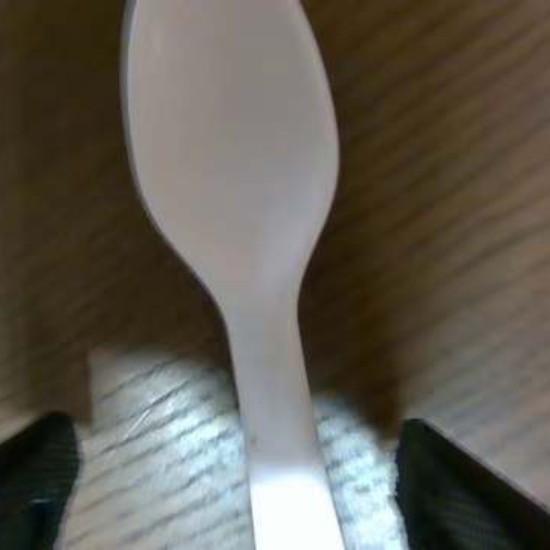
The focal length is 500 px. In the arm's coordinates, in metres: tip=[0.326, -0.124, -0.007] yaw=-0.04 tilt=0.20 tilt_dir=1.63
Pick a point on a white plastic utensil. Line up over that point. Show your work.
White plastic utensil: at (229, 121)
Going straight down, the gripper lands at: (233, 438)
Error right in the image ≈ 0.000 m
Error up in the image ≈ 0.060 m
Image right, in the arm's axes = (cos(yaw), sin(yaw)) = (cos(-0.04), sin(-0.04)) = (0.999, -0.040)
Image up, in the arm's axes = (-sin(yaw), cos(yaw)) = (0.040, 0.999)
Move = error right · image right + error up · image up = 0.000 · (0.999, -0.040) + 0.060 · (0.040, 0.999) = (0.002, 0.060) m
New position = tip + move = (0.326, -0.124) + (0.002, 0.060) = (0.328, -0.064) m
Distance to move = √(0.002² + 0.060²) = 0.060 m
Lined up before the move (within 0.02 m)? 0.060 ≥ 0.02, so no
